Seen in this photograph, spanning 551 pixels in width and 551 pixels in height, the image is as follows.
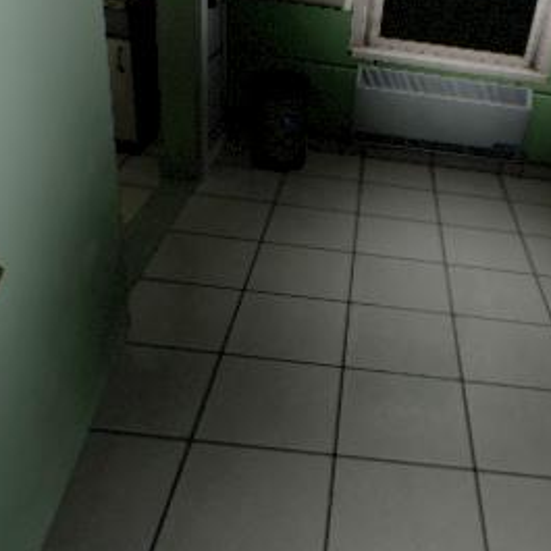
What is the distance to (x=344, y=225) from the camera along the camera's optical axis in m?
3.86

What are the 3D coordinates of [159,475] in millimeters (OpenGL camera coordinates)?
(-360, -654, -2214)

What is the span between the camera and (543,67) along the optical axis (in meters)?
4.32

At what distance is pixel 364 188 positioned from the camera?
14.3ft

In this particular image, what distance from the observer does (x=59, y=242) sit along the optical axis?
1947 mm

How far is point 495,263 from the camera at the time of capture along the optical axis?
3.57 metres

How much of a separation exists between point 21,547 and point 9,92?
44.0 inches

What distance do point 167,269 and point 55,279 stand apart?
1.41 m

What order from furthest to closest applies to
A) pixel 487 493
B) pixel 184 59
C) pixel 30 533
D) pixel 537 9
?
pixel 537 9 → pixel 184 59 → pixel 487 493 → pixel 30 533

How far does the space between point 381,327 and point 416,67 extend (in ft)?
7.49

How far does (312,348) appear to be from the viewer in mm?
2831

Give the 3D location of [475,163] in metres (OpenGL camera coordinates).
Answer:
(1.48, 0.81, -4.72)

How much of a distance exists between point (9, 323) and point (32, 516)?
570mm

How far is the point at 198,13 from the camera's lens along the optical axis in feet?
12.3

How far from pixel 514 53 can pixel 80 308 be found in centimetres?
359

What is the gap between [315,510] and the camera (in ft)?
6.86

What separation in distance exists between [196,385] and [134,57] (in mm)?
2408

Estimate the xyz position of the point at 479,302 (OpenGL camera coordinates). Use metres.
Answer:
(1.03, -0.14, -3.20)

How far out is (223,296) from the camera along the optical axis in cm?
315

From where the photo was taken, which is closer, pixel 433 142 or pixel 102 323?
pixel 102 323

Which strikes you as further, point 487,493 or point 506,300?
point 506,300

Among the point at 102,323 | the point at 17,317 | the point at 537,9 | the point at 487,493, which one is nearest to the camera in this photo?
the point at 17,317

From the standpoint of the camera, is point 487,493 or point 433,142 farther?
point 433,142
